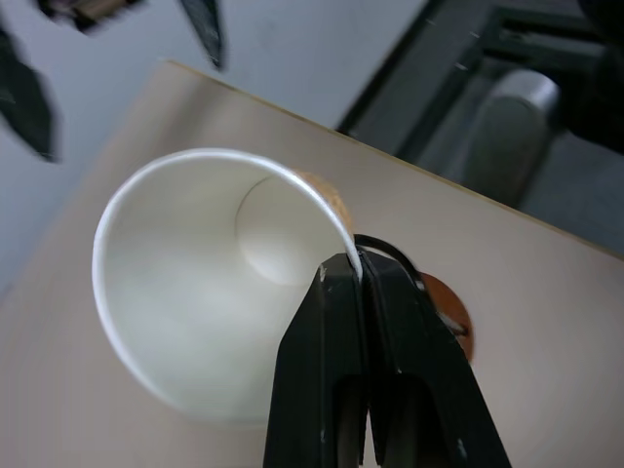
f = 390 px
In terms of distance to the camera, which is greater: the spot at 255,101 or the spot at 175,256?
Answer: The spot at 255,101
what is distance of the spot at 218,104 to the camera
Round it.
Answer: 0.45 m
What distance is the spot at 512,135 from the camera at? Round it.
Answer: 0.43 m
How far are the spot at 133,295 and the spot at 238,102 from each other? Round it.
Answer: 0.38 m
